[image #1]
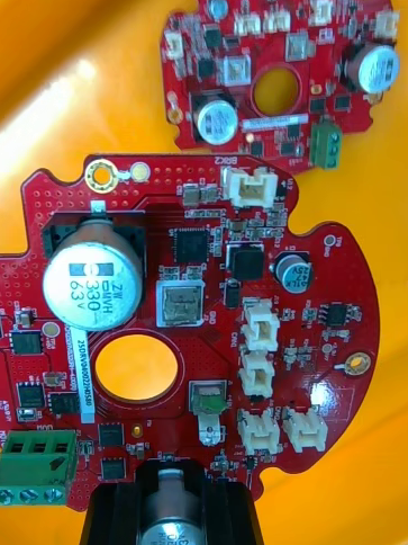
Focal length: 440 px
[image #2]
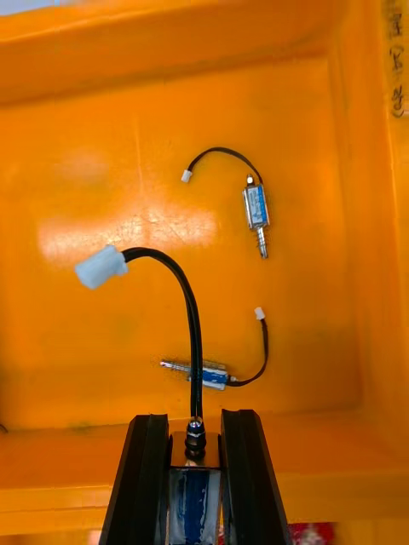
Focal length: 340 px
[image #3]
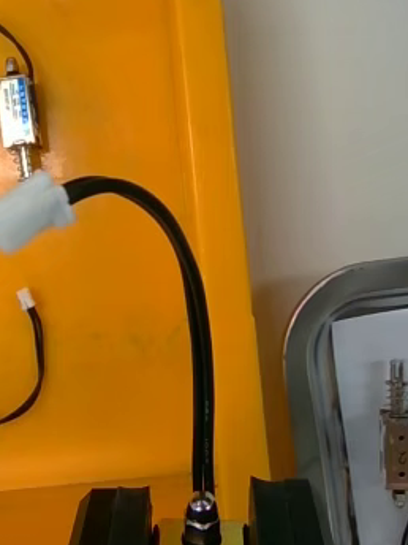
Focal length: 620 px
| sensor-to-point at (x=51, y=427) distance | 11.0 in |
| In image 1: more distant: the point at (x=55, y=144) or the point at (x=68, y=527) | the point at (x=68, y=527) |
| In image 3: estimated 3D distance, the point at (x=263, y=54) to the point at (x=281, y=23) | 0.7 in |
